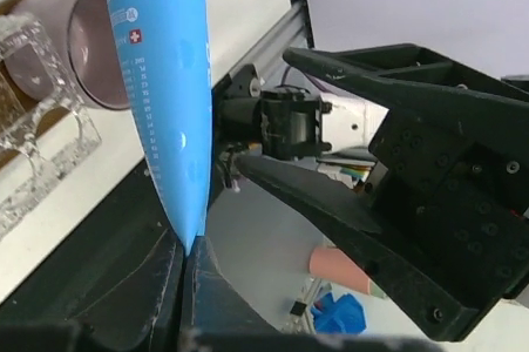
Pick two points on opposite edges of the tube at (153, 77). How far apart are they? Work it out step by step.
True size ≈ 2.4 cm
Edge pixels: (123, 80), (210, 72)
Apparent size = √((210 - 123)² + (80 - 72)²) = 87 px
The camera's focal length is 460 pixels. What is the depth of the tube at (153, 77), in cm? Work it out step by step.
Depth = focal length × true size / apparent size = 460 × 2.4 / 87 = 12.7 cm
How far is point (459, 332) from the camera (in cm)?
19.4
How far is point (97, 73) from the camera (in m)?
0.39
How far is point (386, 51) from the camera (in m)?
0.22
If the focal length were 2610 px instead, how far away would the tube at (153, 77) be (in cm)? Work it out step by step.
Depth = focal length × true size / apparent size = 2610 × 2.4 / 87 = 72.0 cm
